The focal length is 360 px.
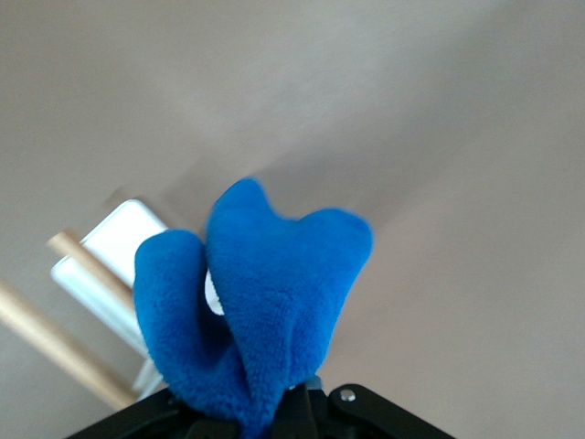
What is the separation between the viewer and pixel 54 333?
0.225 metres

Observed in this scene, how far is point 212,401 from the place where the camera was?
0.317 ft

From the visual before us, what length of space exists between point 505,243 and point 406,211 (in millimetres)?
133

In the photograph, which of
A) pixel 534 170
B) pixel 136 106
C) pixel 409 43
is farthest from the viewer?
pixel 534 170

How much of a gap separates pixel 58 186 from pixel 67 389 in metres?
0.207

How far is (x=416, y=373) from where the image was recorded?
417mm

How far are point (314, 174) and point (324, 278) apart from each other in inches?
9.82

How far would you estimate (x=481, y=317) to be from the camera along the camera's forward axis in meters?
0.421

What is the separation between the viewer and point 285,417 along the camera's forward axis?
0.094m

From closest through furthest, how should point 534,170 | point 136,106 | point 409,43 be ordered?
point 136,106 → point 409,43 → point 534,170

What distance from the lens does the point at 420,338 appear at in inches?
16.22

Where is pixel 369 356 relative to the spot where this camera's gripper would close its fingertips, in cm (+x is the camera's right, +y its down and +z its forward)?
(9.6, 9.0, 24.1)

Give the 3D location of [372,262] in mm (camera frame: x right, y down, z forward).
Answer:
(85, 44, 392)

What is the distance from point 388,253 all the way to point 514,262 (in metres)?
0.159

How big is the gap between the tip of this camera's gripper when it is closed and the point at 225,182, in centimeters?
22.9

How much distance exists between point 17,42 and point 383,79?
0.347 meters

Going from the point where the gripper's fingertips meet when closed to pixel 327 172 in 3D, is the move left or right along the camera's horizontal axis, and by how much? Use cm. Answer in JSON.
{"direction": "right", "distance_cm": 4.4}

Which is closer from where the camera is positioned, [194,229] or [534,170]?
[194,229]

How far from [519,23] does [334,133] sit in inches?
9.50

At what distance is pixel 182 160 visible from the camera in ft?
1.149

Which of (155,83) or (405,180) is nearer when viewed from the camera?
(155,83)

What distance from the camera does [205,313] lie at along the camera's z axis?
12.7 cm

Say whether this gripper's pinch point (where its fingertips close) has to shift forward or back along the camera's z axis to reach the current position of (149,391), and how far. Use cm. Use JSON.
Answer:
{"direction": "forward", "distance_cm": 8.0}

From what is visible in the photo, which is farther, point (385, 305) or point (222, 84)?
point (385, 305)

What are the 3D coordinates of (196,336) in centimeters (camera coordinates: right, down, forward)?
(-3.2, 3.7, 11.5)

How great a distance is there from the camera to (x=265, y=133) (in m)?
0.359

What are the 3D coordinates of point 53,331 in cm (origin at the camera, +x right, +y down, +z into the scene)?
(-15.5, 6.9, 22.5)
